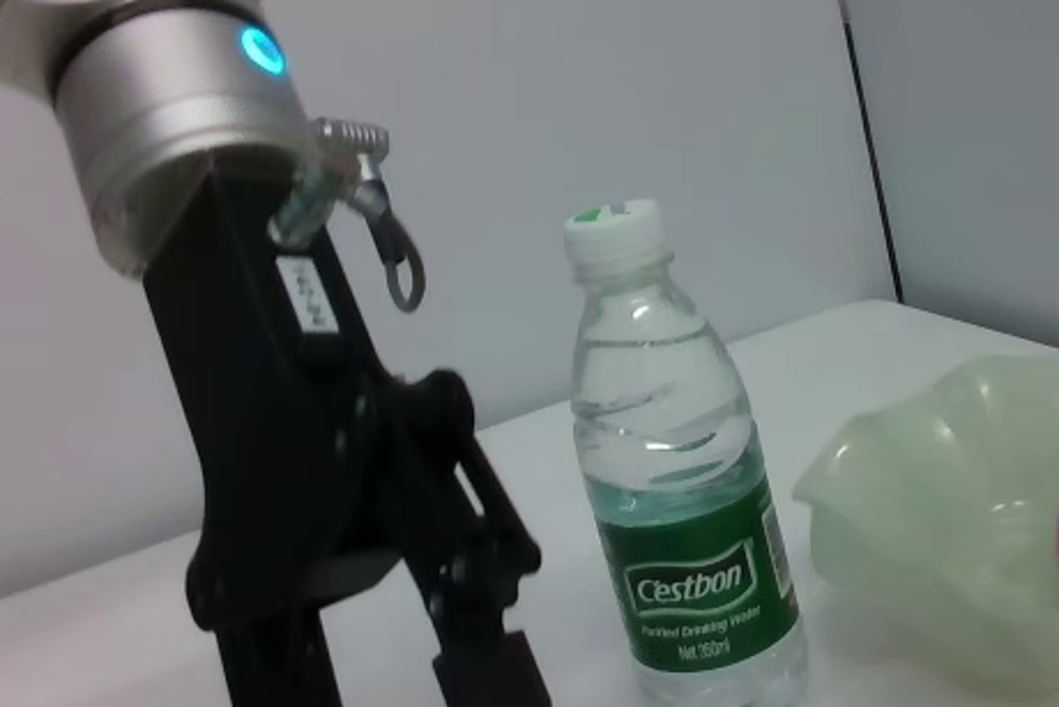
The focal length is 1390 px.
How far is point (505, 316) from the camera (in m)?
0.859
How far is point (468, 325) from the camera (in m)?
0.852
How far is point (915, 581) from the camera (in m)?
0.425
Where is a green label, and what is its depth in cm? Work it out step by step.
Position in the image: (671, 519)
Endpoints: (621, 606), (786, 564)
Apparent size = √((786 − 621)² + (606 − 564)²) = 170 px
True size ≈ 5.6 cm
Distance from the camera = focal length × true size ÷ apparent size = 1390 × 5.6 ÷ 170 = 45.8 cm
